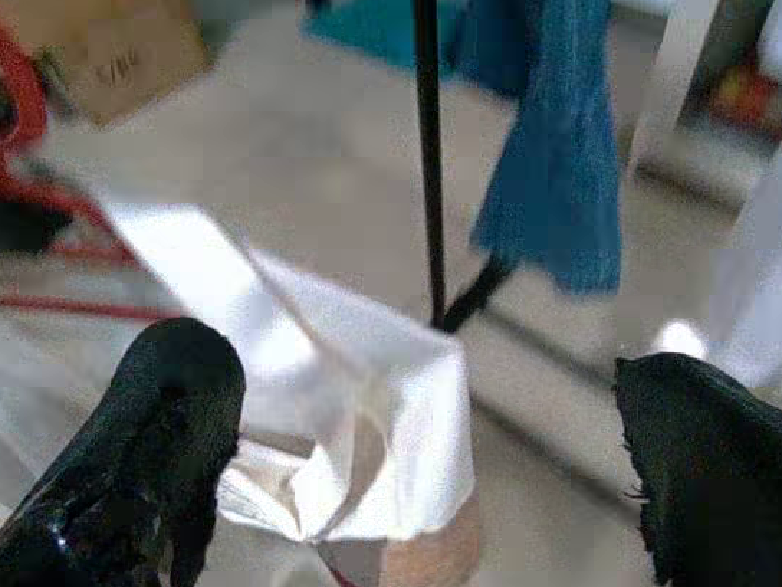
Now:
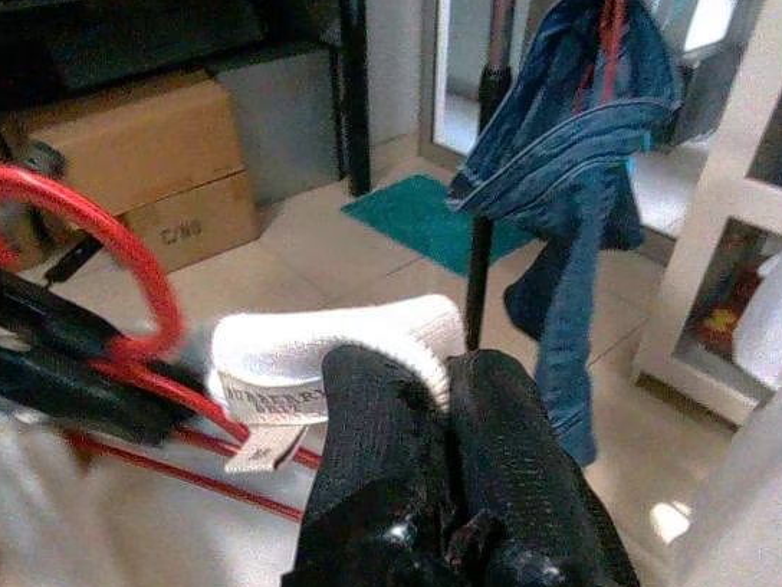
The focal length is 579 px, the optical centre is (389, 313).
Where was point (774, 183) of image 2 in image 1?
out of view
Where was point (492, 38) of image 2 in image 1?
out of view
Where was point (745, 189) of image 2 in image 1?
out of view
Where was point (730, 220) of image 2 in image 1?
out of view
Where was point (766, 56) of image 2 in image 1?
out of view
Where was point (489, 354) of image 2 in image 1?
on the gripper
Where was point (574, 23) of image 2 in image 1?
out of view
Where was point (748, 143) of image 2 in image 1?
out of view
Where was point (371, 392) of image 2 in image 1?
on the gripper
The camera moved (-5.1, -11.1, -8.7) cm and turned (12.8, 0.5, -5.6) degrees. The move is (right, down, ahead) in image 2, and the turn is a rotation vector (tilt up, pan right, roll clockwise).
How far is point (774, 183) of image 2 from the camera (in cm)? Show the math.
Match in image 1: out of view, so can't triangulate
Estimated depth ≈ 88.9 cm
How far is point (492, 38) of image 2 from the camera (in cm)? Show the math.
Match in image 1: out of view, so can't triangulate
Estimated depth ≈ 51.9 cm
